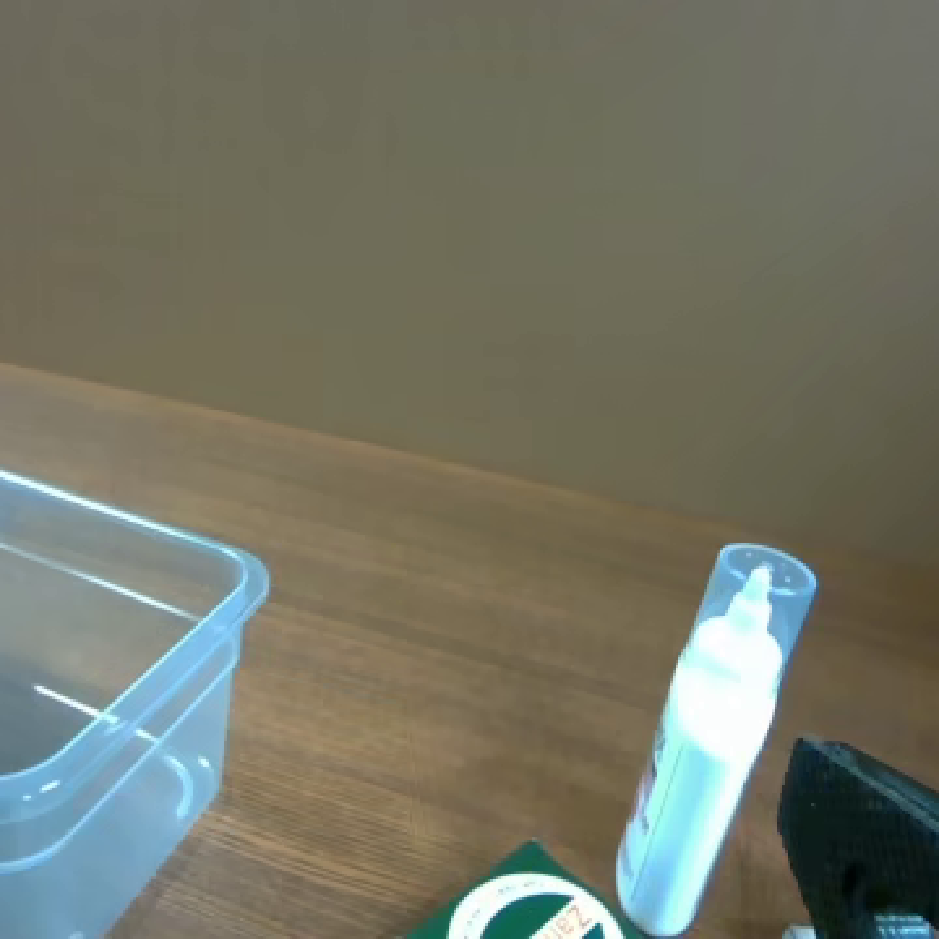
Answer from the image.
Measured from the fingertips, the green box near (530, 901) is 20.9 cm away.
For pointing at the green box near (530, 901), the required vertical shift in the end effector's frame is down.
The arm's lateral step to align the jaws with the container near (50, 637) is 15.1 cm to the left.
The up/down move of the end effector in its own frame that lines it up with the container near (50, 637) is 14.6 cm down.
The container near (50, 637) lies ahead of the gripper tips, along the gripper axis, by 22.7 cm.
